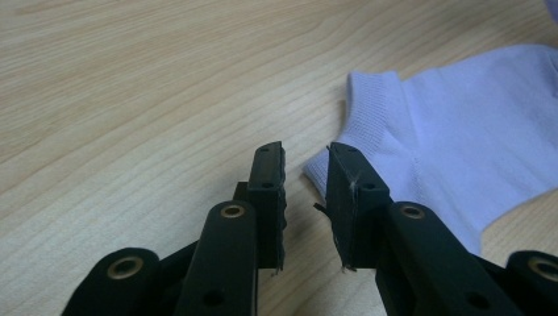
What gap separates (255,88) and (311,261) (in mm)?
89

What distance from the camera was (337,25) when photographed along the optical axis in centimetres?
17.9

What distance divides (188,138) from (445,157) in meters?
0.12

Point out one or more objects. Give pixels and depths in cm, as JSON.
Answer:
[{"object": "ribbed cuff", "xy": [369, 99], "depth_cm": 13.5}]

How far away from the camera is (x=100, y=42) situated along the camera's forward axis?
157mm

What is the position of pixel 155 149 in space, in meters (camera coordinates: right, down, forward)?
(-0.056, -0.004, 0.130)

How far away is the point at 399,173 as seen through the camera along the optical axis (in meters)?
0.13

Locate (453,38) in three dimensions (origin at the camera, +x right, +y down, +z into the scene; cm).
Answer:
(11.2, -7.7, 18.2)

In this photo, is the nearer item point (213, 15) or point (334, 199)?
point (334, 199)

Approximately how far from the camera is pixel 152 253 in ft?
0.20

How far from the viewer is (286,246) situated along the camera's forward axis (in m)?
0.12

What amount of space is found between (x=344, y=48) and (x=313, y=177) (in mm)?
92

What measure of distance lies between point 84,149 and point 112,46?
65 millimetres

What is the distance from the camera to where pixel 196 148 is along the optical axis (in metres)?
0.13

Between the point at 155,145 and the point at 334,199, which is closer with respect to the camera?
the point at 334,199

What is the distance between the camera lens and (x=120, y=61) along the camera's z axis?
0.499ft

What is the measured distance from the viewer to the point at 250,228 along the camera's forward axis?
6.6cm

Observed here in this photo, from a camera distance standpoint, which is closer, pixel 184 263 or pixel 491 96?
pixel 184 263
